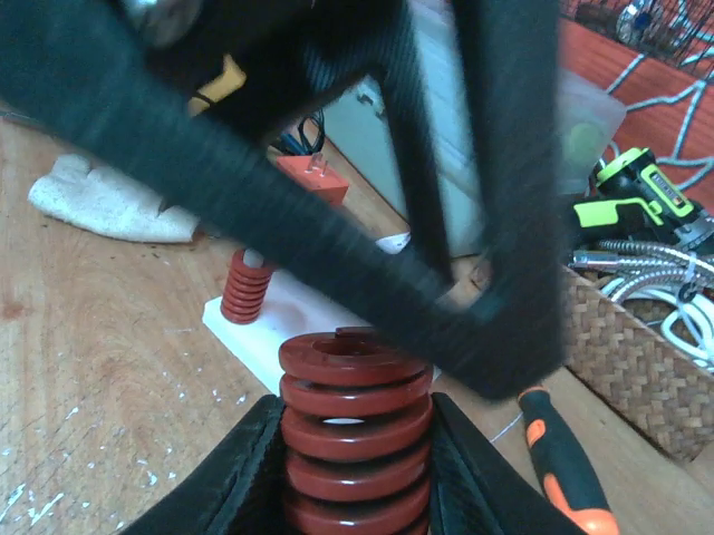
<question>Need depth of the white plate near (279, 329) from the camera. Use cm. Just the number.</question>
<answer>33.1</answer>
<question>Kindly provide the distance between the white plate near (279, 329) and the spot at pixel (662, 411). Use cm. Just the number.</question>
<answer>33.6</answer>
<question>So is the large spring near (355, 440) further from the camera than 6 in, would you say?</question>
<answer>No</answer>
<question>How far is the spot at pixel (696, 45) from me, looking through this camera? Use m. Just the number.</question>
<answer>0.476</answer>
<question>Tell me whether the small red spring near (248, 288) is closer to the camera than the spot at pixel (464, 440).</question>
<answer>No</answer>
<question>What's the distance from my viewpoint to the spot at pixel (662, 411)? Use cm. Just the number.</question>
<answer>37.1</answer>
